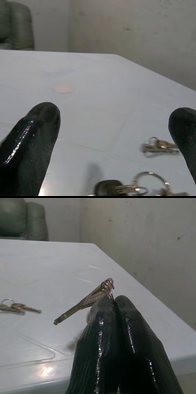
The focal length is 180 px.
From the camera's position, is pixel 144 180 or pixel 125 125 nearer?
pixel 144 180

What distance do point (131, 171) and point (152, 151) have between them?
0.178 ft

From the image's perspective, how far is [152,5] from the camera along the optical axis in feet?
2.722

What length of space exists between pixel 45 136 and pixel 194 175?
2.72 inches

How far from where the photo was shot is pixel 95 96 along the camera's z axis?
412 mm

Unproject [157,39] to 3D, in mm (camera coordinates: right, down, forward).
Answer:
(280, -272, 828)

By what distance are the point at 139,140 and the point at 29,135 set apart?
0.787 feet

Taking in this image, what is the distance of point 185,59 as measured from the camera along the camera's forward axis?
792 mm

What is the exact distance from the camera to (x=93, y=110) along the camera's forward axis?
35.2cm

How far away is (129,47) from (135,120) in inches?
27.11

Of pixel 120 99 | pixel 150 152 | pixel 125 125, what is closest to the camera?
pixel 150 152

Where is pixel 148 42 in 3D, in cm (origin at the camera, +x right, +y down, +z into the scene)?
(24.2, -26.5, 85.6)

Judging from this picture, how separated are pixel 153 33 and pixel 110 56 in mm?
237

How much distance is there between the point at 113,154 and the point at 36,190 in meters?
0.182

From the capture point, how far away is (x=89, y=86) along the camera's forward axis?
0.460 metres

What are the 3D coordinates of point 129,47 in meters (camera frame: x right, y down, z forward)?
(0.168, -0.270, 0.942)

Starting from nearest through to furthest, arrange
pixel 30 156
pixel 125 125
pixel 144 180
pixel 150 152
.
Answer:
pixel 30 156 → pixel 144 180 → pixel 150 152 → pixel 125 125

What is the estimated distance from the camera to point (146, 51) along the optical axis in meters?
0.864

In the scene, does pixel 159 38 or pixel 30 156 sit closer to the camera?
pixel 30 156

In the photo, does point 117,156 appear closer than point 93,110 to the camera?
Yes

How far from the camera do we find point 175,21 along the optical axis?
79.6cm

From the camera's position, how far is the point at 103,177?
208 mm

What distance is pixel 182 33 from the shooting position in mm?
790
